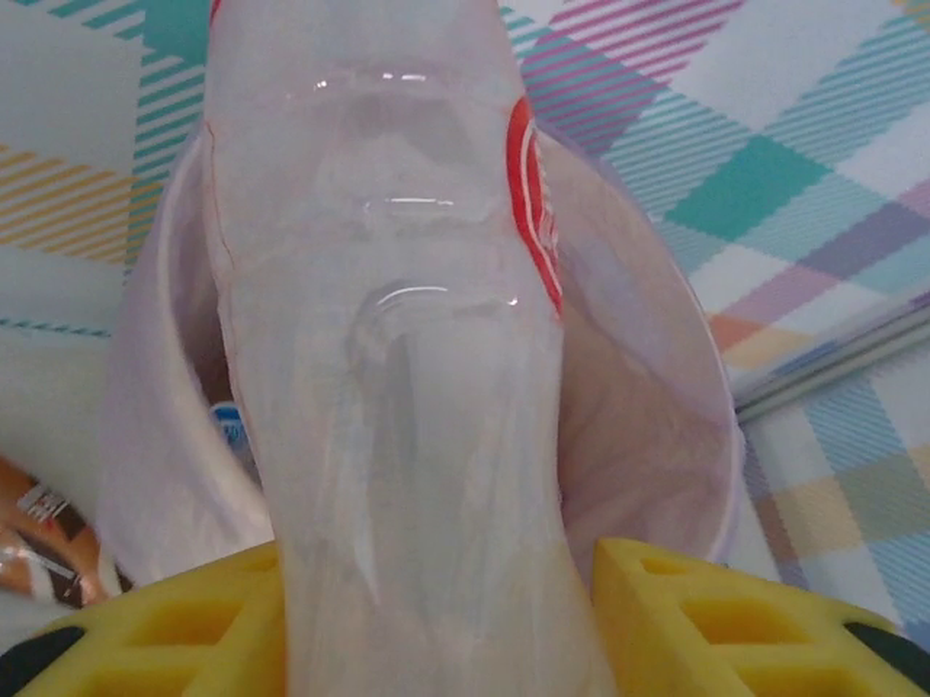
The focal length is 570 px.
how far left right up down to get on the bottle near 390,378

1.0 centimetres to the left, then 3.6 centimetres up.

What's the remaining forward stroke to the pink-lined bin near 647,414?

Around 19.6 centimetres.

The gripper must shift which way to line up with the pink-lined bin near 647,414, left or right?

Right.

